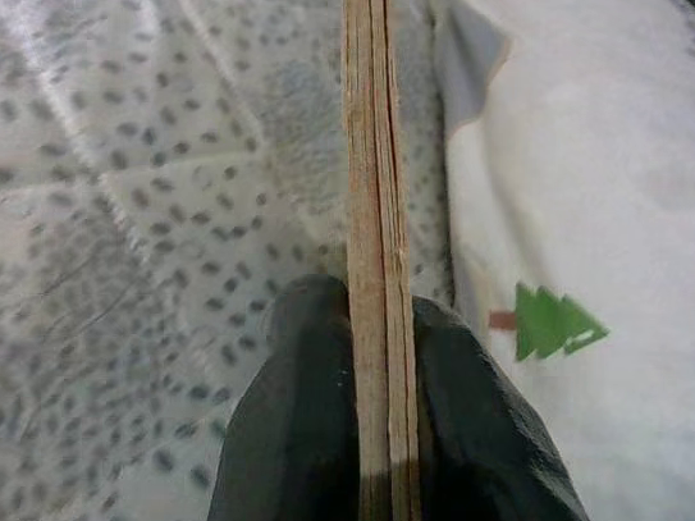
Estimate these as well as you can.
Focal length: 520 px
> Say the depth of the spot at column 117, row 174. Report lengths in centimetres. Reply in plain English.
The camera sees the spot at column 117, row 174 at a depth of 21.2 centimetres.
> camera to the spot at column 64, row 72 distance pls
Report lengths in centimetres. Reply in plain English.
The estimated depth of the spot at column 64, row 72 from the camera is 21.5 centimetres.
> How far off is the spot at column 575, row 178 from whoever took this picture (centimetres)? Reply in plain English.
Looking through the camera, the spot at column 575, row 178 is about 30.8 centimetres away.
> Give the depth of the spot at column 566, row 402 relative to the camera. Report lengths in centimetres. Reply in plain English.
The distance from the camera to the spot at column 566, row 402 is 25.1 centimetres.
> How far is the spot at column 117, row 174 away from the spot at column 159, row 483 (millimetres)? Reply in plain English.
Measured in 3D, the distance from the spot at column 117, row 174 to the spot at column 159, row 483 is 122 millimetres.
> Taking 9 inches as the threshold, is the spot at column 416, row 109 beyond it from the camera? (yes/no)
yes
